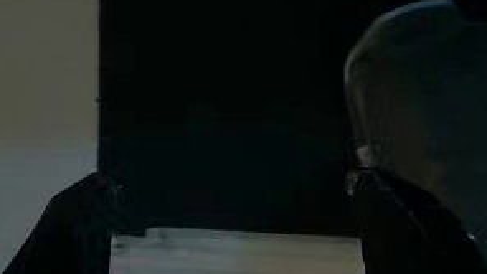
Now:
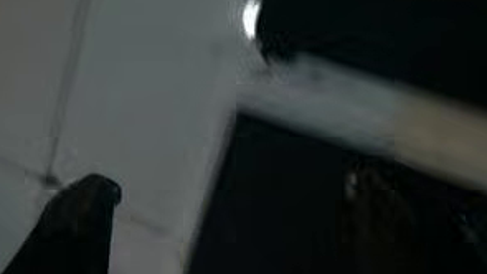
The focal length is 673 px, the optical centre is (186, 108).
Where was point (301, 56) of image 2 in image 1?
[151, 230]
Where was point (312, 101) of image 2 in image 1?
[172, 266]
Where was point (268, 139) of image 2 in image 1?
out of view
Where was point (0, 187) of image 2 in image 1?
out of view
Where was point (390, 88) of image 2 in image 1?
[235, 237]
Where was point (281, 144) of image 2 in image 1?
out of view
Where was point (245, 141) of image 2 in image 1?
out of view
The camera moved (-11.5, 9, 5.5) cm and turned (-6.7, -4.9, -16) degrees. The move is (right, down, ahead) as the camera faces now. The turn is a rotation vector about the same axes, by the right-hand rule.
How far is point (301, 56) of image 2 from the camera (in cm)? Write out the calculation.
In image 1: (151, 230)
Lens distortion: small
Corrected for the turn = (151, 230) rotated by (6.7, 4.9, 16) degrees = (187, 145)
Shift in x = 187 − 301 = -114 px
Pixels from centre = 187 − 186 = 1 px
Depth = (focal length × move right − pixels from centre × move ahead) ÷ shift = (673 × (-11.5) − 1 × 5.5) ÷ (-114) = (-7739.5 − 5.5) ÷ (-114) = -7745 ÷ (-114) = 67.9 cm
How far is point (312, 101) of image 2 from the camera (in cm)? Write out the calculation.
In image 1: (172, 266)
Lens distortion: small
Corrected for the turn = (172, 266) rotated by (6.7, 4.9, 16) degrees = (197, 184)
Shift in x = 197 − 312 = -115 px
Pixels from centre = 197 − 186 = 11 px
Depth = (focal length × move right − pixels from centre × move ahead) ÷ shift = (673 × (-11.5) − 11 × 5.5) ÷ (-115) = (-7739.5 − 60.5) ÷ (-115) = -7800 ÷ (-115) = 67.8 cm
